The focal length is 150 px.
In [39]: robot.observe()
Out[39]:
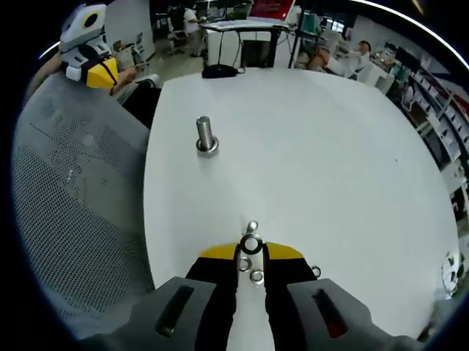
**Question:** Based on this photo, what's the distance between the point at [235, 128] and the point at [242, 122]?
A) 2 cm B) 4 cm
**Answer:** A

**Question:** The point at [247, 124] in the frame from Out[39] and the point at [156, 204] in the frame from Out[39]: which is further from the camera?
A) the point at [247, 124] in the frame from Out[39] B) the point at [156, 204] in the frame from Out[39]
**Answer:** A

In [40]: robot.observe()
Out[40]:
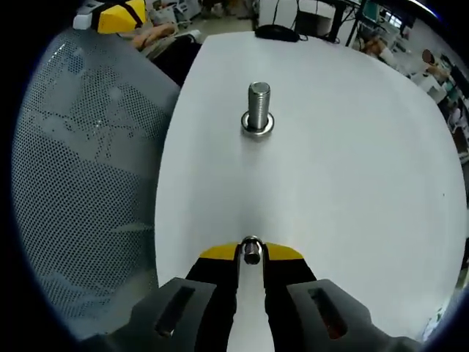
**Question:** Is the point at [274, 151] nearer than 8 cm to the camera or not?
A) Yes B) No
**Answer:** B

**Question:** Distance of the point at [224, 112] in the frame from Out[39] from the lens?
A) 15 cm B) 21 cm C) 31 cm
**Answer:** C

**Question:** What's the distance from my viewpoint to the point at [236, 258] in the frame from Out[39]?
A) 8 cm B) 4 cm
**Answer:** A

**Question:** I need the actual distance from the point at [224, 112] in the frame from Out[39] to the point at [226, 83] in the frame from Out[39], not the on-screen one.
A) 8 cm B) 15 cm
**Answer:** B

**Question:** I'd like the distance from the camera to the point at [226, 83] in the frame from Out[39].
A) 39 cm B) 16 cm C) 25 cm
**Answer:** A

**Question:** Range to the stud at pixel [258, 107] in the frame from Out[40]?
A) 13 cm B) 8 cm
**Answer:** A

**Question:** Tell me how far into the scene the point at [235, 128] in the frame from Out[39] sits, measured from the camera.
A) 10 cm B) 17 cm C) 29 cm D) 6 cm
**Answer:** C

